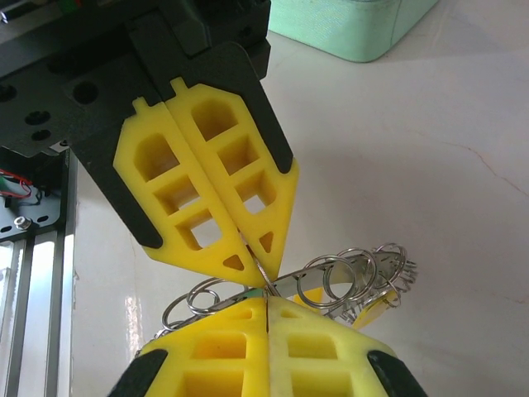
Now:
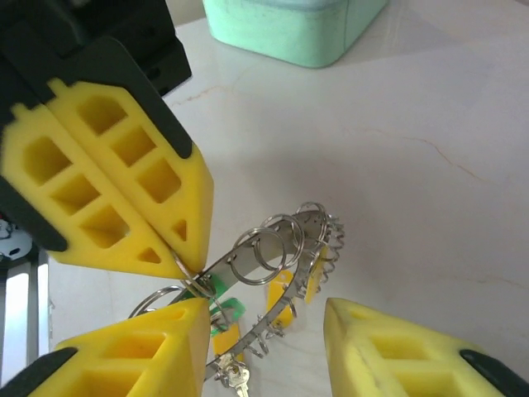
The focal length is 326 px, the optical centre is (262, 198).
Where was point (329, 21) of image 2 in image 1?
[379, 14]
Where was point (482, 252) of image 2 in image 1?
[522, 270]
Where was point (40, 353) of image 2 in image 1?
[63, 322]
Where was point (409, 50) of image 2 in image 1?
[457, 52]
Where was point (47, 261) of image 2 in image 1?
[74, 232]
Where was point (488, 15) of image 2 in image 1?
out of view
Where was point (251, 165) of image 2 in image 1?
hidden
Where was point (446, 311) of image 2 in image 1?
[480, 327]
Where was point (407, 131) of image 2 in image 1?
[450, 137]
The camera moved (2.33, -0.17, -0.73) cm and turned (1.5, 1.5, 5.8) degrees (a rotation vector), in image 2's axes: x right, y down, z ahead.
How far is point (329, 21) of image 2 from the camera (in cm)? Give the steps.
Same point in image 1: (379, 14)
Lens distortion: small
Corrected for the turn = (379, 14) rotated by (-1.5, -1.5, -5.8) degrees = (350, 16)
Disparity in x = 350 - 329 = 21 px
Pixels from centre = 350 - 262 = 88 px
Depth = (focal length * move right - pixels from centre * move ahead) / disparity = (326 * 2.33 - 88 * (-0.73)) / 21 = (759.58 - (-64.24)) / 21 = 823.82 / 21 = 39.2 cm
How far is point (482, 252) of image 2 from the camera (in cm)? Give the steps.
Same point in image 1: (522, 270)
Lens distortion: small
Corrected for the turn = (522, 270) rotated by (-1.5, -1.5, -5.8) degrees = (516, 252)
Disparity in x = 516 - 482 = 34 px
Pixels from centre = 516 - 262 = 254 px
Depth = (focal length * move right - pixels from centre * move ahead) / disparity = (326 * 2.33 - 254 * (-0.73)) / 34 = (759.58 - (-185.42)) / 34 = 945 / 34 = 27.8 cm
